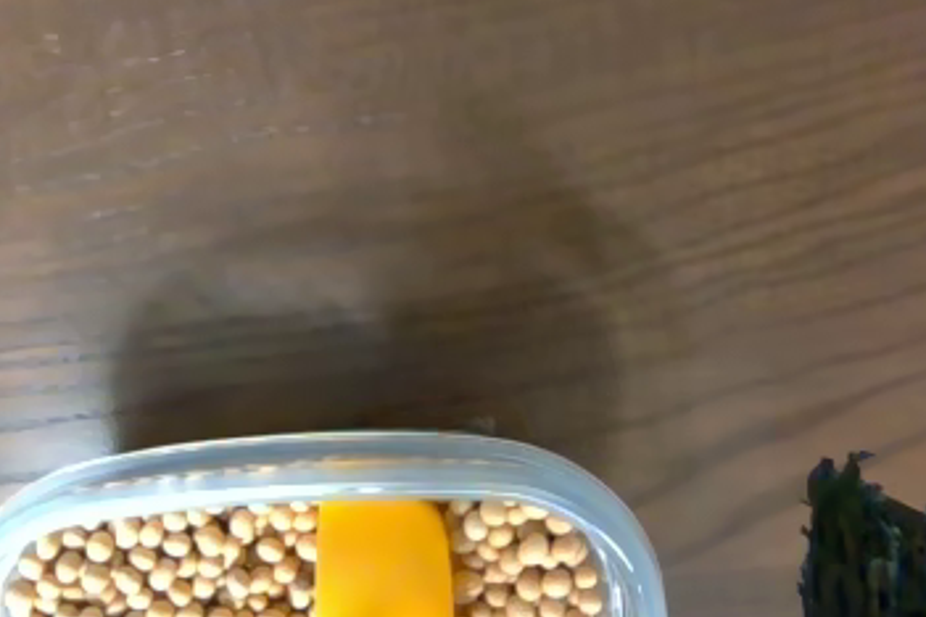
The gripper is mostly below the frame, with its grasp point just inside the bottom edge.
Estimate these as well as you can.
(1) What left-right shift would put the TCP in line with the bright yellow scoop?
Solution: 9 mm right
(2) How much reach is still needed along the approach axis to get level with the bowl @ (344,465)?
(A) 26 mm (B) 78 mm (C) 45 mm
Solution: (B)
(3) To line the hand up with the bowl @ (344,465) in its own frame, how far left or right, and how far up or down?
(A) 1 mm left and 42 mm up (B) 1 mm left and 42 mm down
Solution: (B)
